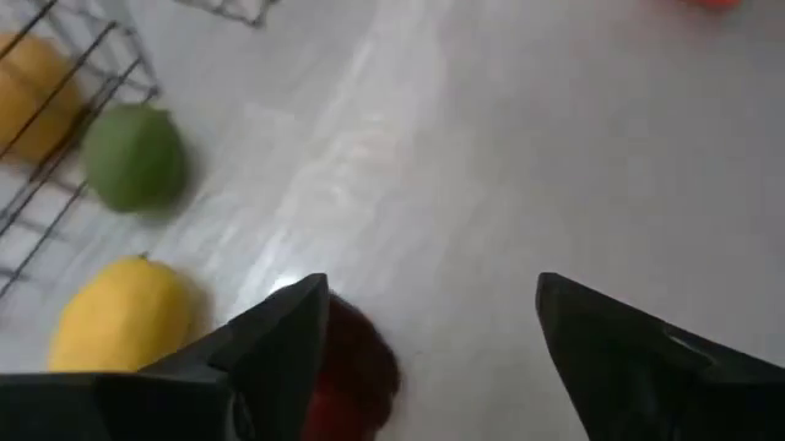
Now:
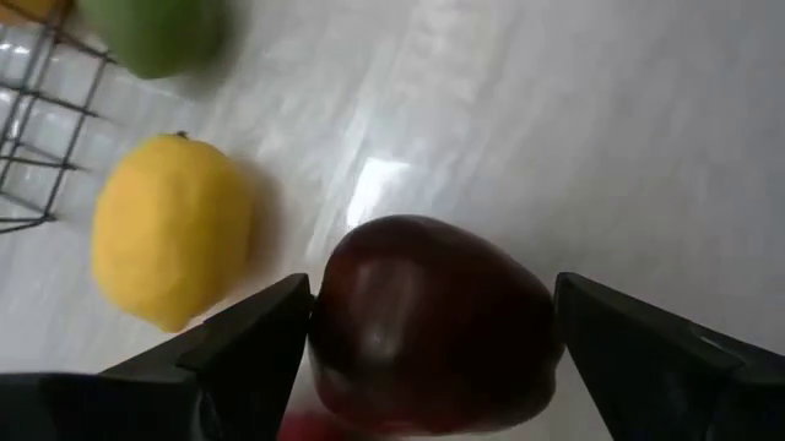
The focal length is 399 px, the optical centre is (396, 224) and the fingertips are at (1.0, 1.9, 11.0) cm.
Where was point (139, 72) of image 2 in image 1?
[112, 207]
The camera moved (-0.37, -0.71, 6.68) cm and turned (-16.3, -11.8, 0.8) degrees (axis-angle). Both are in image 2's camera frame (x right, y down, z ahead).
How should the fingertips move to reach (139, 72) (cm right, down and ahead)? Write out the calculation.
Same point in image 1: (112, 207)
Lens distortion: small
Corrected for the turn = (112, 207) rotated by (16.3, 11.8, -0.8) degrees = (210, 100)
Disparity in x = 210 - 139 = 71 px
Pixels from centre = 210 - 396 = -186 px
Depth = (focal length × move right - pixels from centre × move ahead) / disparity = (399 × (-0.37) - (-186) × 6.68) / 71 = (-147.63 - (-1242.48)) / 71 = 1094.85 / 71 = 15.4 cm
Right of the camera ≈ -10.1 cm
Down from the camera ≈ -5.9 cm
From the fingertips = (right, down, depth) - fingertips = (-10.1, -5.9, 15.4) - (1.0, 1.9, 11.0) = (-11.1, -7.8, 4.4) cm
Is that point where the fingertips would close? no
